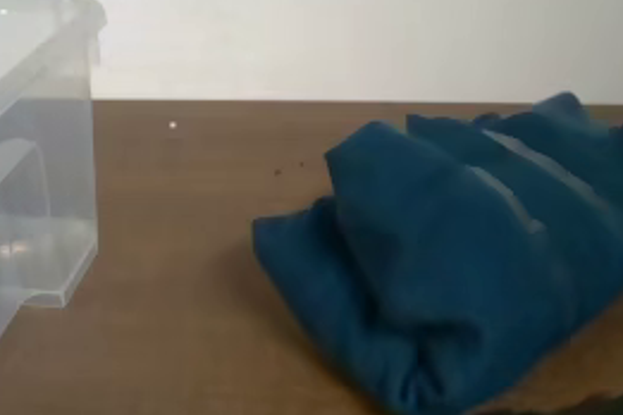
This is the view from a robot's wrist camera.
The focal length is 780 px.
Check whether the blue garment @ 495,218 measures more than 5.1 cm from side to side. yes
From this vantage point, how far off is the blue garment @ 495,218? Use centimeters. It's roughly 30.5 cm from the lens.
